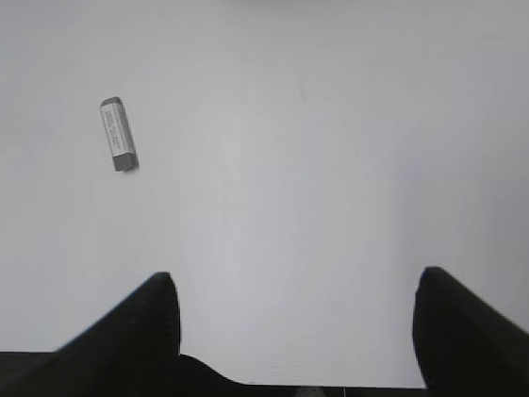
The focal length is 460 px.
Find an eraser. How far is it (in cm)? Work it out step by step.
Pixel: (117, 128)
Endpoints: (109, 99), (128, 169)
Apparent size = sqrt((128 - 109)^2 + (169 - 99)^2) = 73 px
Actual size ≈ 6.3 cm
Distance from the camera = focal length * actual size / apparent size = 460 * 6.3 / 73 = 39.7 cm
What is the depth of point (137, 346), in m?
0.093
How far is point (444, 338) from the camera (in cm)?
10.0
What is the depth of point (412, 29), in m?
0.369
